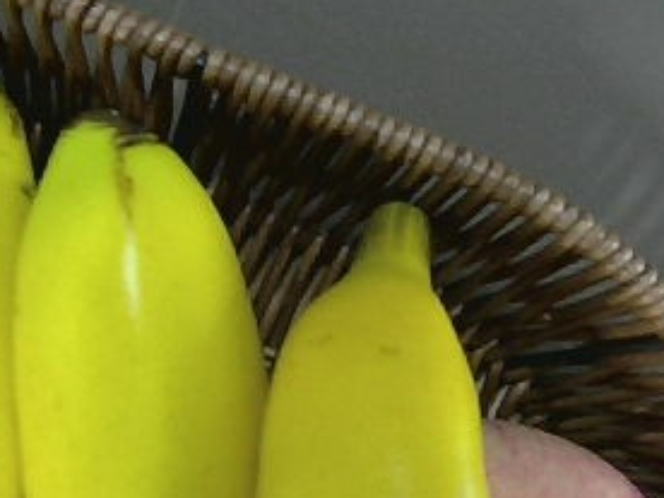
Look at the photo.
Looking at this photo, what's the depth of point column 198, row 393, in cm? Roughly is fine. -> Point column 198, row 393 sits about 17 cm away.
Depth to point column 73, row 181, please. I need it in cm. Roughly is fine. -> Approximately 17 cm.
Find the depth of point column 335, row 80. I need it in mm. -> The depth is 244 mm.
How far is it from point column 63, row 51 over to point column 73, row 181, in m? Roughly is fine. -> Somewhere around 0.05 m.
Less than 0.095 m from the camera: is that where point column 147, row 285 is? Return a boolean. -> false
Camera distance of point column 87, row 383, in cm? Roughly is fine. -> It's about 17 cm away.
